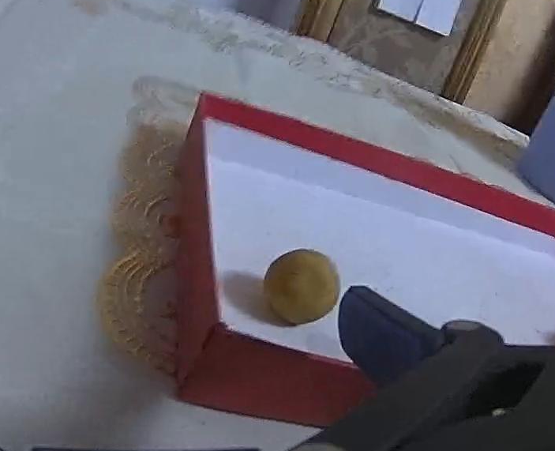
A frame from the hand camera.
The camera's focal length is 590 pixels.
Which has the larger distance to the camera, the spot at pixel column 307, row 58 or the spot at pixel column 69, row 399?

the spot at pixel column 307, row 58

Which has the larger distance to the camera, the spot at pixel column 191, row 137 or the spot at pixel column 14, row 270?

the spot at pixel column 191, row 137

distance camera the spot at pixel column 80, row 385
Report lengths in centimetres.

16.7 cm

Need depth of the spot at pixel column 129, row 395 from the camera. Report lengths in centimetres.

17.3 cm

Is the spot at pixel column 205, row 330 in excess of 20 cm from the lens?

no

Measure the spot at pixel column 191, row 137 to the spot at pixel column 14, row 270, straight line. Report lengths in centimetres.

12.4 cm

